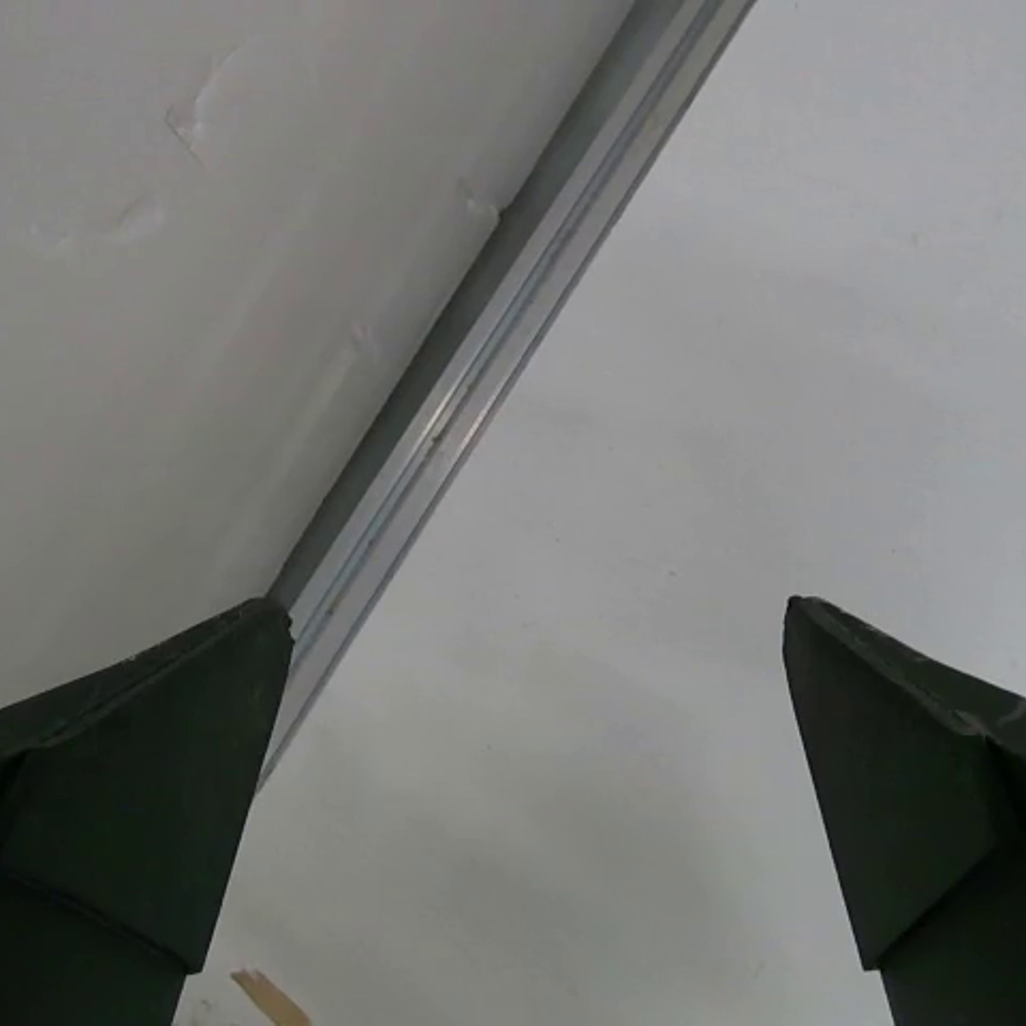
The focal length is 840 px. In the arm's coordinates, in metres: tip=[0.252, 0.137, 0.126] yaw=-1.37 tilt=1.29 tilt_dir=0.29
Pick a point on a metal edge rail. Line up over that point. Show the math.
Metal edge rail: at (330, 608)
Going straight down, the gripper lands at: (654, 718)
Error right in the image ≈ -0.142 m
Error up in the image ≈ 0.059 m
Image right, in the arm's axes = (cos(yaw), sin(yaw)) = (cos(-1.37), sin(-1.37)) = (0.199, -0.980)
Image up, in the arm's axes = (-sin(yaw), cos(yaw)) = (0.980, 0.199)
Move = error right * image right + error up * image up = -0.142 * (0.199, -0.980) + 0.059 * (0.980, 0.199) = (0.030, 0.151) m
Target = tip + move = (0.252, 0.137) + (0.030, 0.151) = (0.282, 0.288) m
Distance to move = sqrt(0.030^2 + 0.151^2) = 0.154 m
Already lined up (within 0.02 m)? 0.154 >= 0.02, so no
